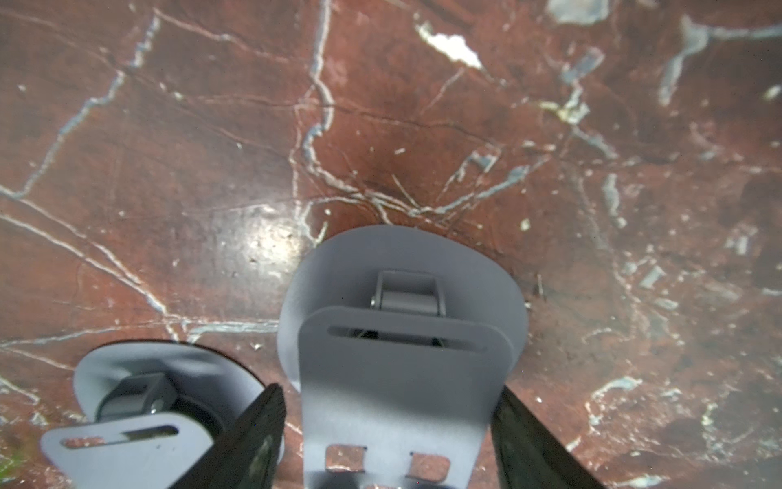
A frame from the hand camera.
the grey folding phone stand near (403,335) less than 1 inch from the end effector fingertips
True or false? False
